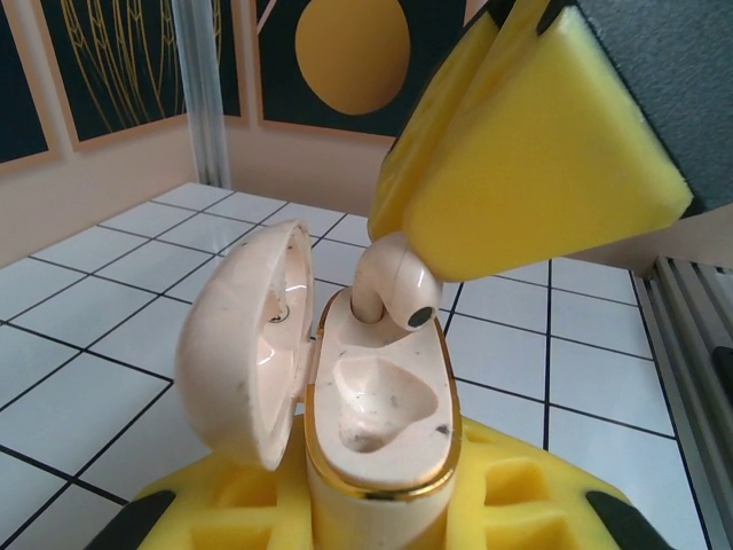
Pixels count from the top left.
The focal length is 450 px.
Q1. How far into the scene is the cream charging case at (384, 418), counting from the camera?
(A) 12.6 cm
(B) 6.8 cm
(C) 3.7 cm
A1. B

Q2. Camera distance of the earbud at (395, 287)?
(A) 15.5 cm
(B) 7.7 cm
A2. B

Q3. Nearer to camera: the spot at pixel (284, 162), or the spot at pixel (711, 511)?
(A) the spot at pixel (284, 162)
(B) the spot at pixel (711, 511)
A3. B

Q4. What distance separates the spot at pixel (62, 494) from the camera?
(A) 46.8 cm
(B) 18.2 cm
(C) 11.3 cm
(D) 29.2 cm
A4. D

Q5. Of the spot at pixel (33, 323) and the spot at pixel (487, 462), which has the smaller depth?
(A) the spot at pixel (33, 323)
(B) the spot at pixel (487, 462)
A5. B

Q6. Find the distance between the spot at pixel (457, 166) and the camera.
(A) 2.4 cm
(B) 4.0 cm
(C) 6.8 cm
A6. C

